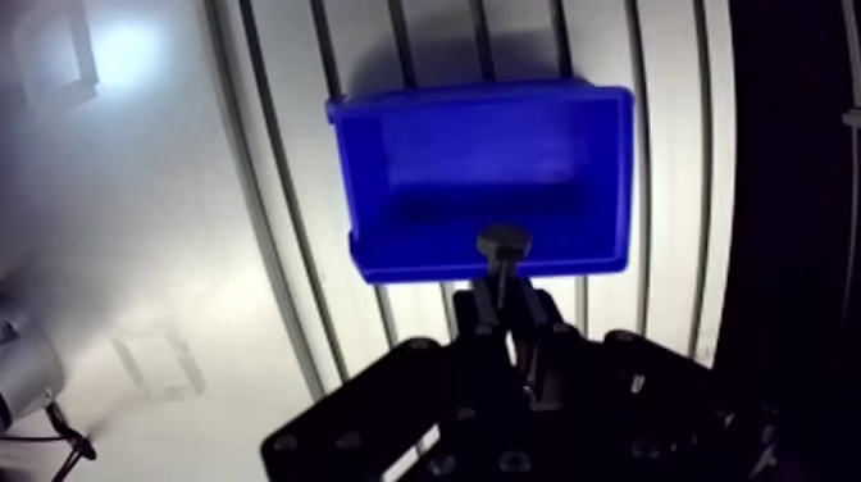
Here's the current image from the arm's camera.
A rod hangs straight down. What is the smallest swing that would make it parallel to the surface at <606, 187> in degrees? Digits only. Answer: 0
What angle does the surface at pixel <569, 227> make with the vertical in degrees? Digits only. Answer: 6
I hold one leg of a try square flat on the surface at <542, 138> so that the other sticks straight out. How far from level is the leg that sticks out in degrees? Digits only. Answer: 88
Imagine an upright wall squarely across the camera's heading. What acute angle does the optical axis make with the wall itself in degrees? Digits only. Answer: 24
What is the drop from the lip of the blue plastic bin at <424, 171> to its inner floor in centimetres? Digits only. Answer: 7
